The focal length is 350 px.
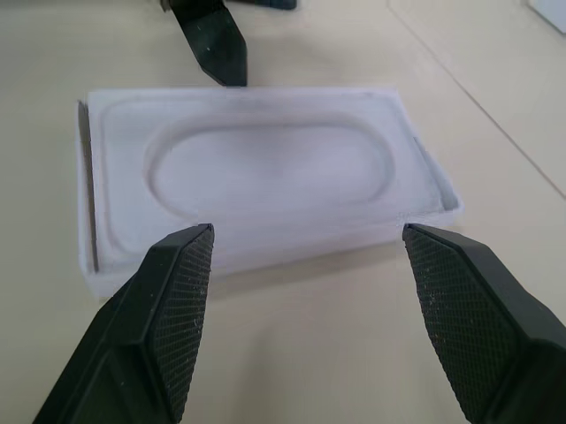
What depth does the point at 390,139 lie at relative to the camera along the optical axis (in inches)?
9.05

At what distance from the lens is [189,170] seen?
178 mm

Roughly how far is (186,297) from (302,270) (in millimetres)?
83

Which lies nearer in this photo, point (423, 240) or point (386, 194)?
point (423, 240)

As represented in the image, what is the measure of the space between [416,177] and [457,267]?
0.152 meters

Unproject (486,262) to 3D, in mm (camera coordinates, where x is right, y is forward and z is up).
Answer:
(42, 70, -10)

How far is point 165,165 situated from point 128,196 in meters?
0.026

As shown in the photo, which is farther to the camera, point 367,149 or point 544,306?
point 367,149

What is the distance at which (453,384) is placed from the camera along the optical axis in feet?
0.244

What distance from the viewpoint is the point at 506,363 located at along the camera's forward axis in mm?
59

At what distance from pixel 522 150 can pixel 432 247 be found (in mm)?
242

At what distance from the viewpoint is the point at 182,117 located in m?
0.188

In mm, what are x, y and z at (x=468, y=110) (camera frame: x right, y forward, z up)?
(154, 279, 82)

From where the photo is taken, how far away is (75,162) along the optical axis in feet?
0.554

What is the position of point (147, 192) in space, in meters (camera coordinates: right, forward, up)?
(-0.061, 0.162, 0.009)

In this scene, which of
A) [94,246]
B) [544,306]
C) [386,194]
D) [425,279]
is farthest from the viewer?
[386,194]

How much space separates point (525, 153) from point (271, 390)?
10.46 inches

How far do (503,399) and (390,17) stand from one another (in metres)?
0.373

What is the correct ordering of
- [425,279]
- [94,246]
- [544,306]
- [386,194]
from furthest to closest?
[386,194], [94,246], [425,279], [544,306]

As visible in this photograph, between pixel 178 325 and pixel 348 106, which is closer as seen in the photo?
pixel 178 325

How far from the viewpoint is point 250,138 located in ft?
0.657

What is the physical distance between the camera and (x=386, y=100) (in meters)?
0.256

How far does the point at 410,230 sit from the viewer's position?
0.097 m
